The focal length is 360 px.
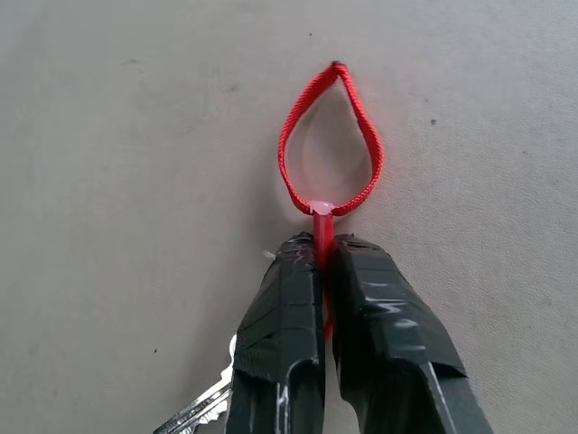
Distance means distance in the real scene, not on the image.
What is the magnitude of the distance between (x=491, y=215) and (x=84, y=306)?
0.431 feet

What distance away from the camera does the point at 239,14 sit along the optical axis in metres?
0.14

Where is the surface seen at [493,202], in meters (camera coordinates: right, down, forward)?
(0.059, -0.004, 0.100)

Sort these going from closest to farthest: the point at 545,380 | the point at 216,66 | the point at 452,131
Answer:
1. the point at 545,380
2. the point at 452,131
3. the point at 216,66

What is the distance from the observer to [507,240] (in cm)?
9.7

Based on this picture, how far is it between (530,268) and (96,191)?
14.2 centimetres

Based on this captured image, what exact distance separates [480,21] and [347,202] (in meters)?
0.08

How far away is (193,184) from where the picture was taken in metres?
0.12

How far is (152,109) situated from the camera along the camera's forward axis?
0.448ft

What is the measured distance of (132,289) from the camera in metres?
0.12

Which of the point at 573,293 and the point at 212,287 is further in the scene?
the point at 212,287

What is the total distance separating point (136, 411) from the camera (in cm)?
10.6

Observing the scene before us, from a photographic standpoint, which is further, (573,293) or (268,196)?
(268,196)

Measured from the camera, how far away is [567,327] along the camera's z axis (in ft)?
0.29

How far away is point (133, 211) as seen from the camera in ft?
0.41

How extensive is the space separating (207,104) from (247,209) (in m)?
0.04

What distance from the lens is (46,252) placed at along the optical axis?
0.13m

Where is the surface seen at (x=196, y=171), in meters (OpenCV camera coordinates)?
(-0.031, -0.016, 0.126)

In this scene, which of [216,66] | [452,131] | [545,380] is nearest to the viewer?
[545,380]

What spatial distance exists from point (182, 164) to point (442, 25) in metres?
0.10

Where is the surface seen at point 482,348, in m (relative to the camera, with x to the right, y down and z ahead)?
(0.051, 0.034, 0.091)

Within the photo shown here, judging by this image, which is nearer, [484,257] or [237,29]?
[484,257]

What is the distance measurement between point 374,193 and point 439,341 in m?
0.06
